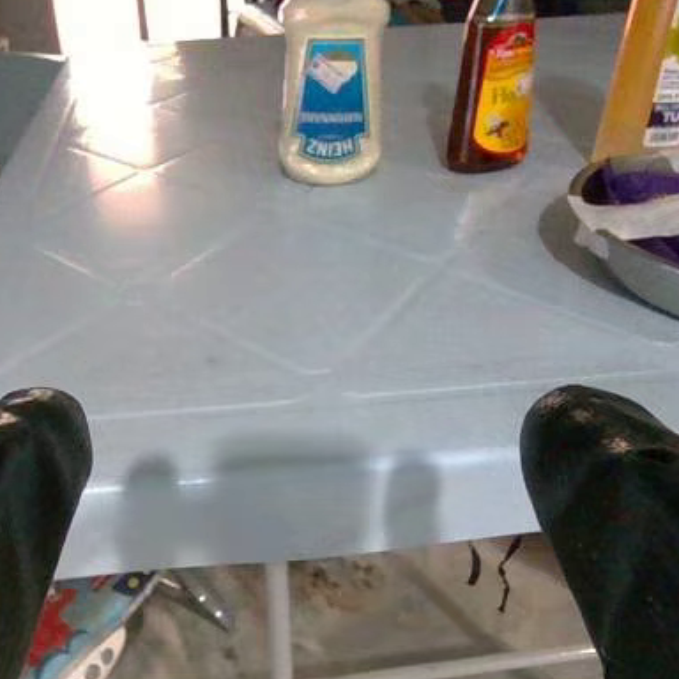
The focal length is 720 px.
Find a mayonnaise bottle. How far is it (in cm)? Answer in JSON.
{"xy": [336, 11], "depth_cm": 38.0}
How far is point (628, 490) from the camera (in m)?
0.076
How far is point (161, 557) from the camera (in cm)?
24.4
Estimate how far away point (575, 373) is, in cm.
27.2
